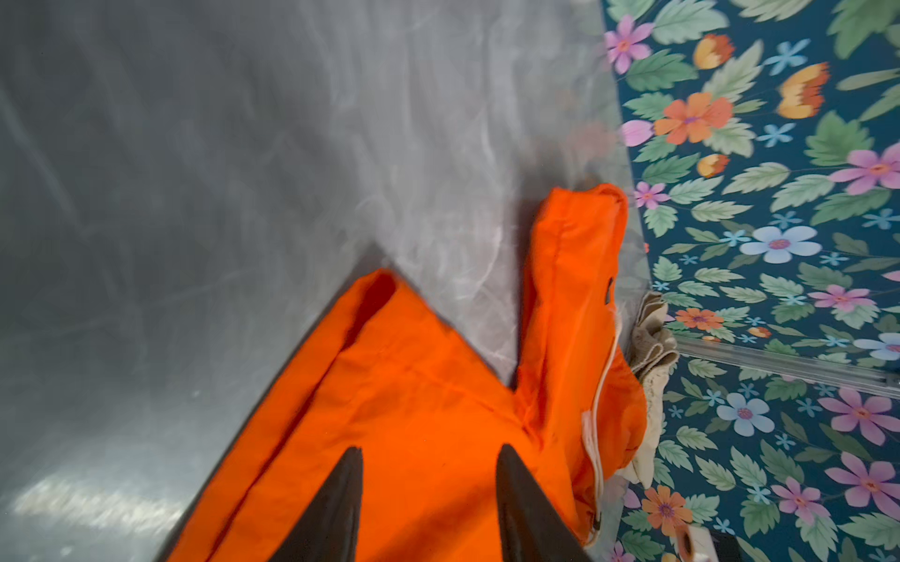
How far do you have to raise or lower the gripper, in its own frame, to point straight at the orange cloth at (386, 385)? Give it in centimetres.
down: 4.1cm
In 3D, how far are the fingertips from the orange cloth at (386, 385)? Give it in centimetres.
8.9cm
